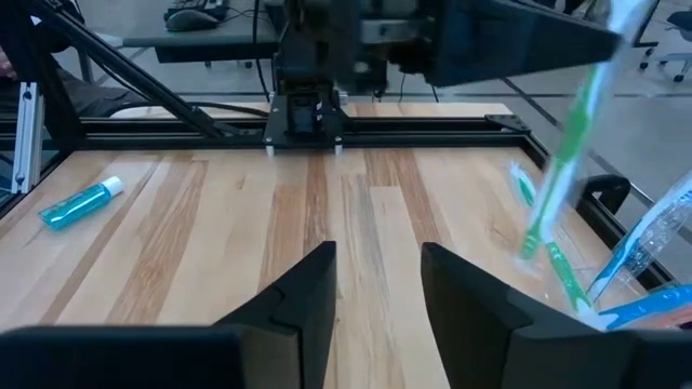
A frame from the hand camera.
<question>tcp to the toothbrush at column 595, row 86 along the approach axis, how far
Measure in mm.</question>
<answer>81 millimetres in the pointing direction.</answer>
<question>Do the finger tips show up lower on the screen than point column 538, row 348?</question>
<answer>No.</answer>
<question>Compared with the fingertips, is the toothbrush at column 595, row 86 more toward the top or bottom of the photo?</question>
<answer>The toothbrush at column 595, row 86 is closer to the top edge than the fingertips.</answer>
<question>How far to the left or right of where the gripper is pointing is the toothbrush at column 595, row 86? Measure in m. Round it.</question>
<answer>Should be 0.11 metres to the right.</answer>
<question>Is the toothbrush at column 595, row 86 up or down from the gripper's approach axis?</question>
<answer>Go up.</answer>
